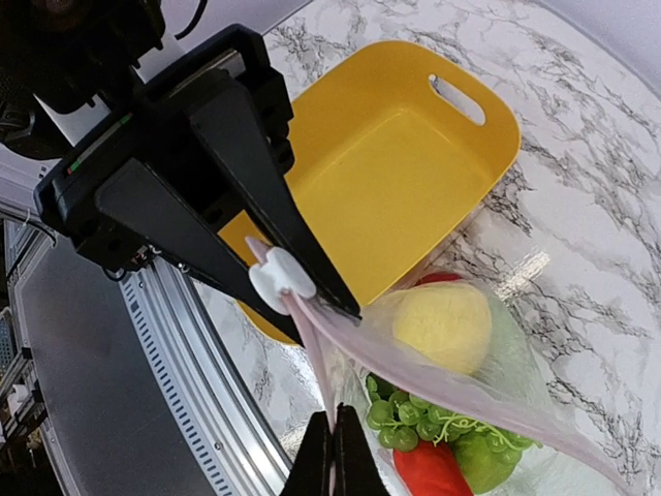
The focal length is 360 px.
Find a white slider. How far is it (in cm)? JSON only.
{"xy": [281, 274], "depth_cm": 9.0}
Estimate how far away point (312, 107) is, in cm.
37.7
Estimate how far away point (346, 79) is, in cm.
37.0
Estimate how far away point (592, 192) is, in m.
0.34
